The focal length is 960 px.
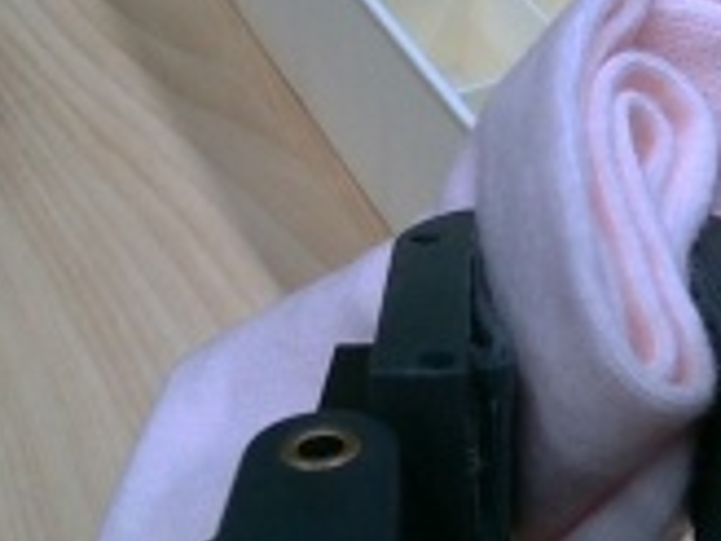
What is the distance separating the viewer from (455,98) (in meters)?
0.213

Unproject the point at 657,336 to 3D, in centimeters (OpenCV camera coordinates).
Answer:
(2.5, 0.6, 7.8)

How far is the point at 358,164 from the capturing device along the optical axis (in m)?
0.290

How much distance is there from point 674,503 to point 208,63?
28.0 centimetres

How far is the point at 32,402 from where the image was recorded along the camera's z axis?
0.249 metres

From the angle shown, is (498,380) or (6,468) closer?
(498,380)

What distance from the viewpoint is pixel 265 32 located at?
32.9 centimetres

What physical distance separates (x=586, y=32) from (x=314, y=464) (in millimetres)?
48

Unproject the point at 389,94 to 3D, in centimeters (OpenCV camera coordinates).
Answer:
(0.8, -4.5, 24.5)

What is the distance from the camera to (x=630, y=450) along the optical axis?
79 mm

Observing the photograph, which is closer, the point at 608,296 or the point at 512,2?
the point at 608,296

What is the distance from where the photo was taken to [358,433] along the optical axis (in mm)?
69

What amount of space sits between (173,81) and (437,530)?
0.907 feet

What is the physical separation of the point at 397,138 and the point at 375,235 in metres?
0.047

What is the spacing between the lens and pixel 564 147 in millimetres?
83

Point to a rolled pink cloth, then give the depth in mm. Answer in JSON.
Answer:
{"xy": [639, 248], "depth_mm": 81}

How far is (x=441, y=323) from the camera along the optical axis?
0.254 feet

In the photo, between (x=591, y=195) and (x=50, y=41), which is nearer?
(x=591, y=195)
